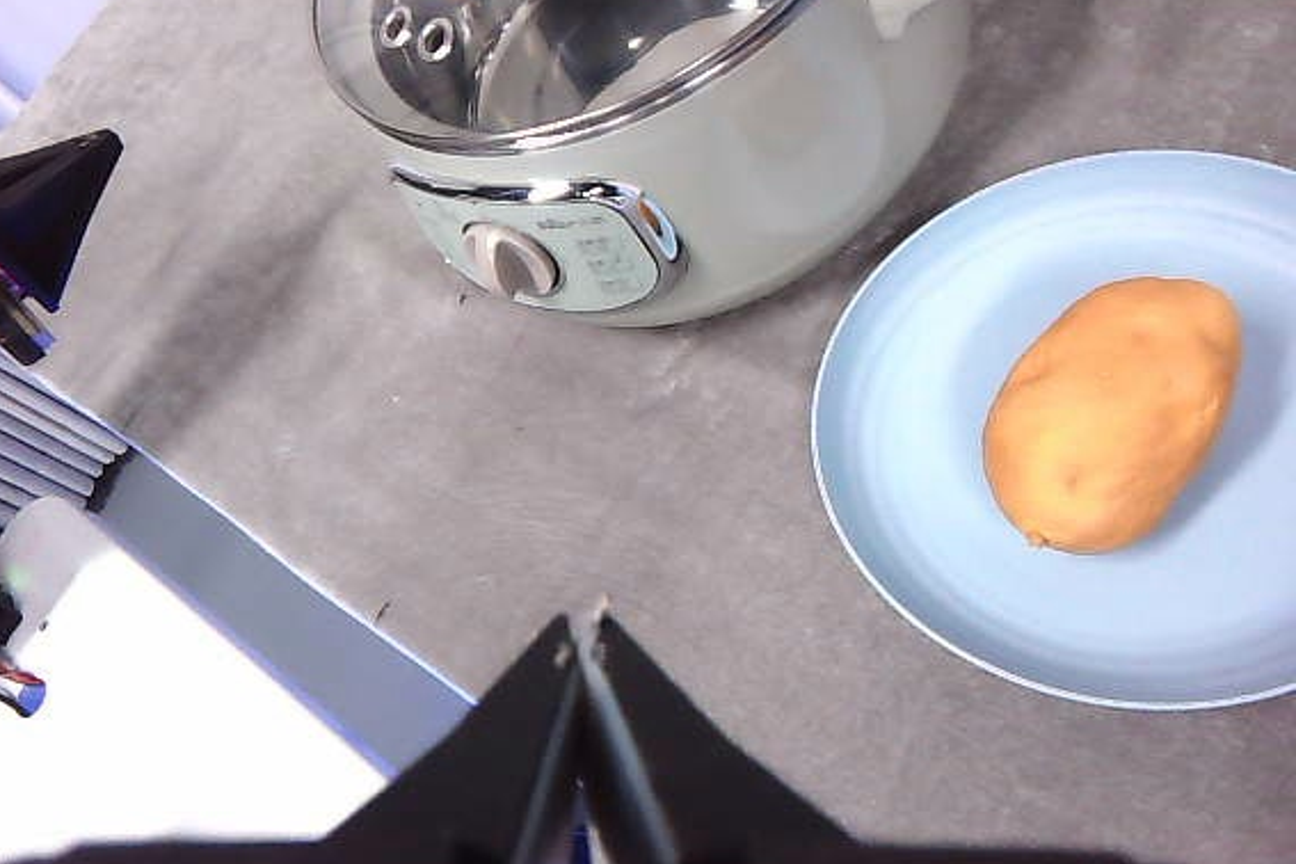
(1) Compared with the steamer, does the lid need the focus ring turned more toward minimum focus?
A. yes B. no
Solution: B
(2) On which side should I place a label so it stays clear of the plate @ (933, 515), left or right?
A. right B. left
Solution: B
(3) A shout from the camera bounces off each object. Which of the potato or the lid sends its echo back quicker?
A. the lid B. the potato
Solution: B
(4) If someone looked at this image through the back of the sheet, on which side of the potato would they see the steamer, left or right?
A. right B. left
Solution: A
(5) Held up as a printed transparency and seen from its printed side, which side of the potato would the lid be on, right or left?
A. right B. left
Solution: B
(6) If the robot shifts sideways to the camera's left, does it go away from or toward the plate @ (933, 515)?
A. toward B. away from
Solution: B
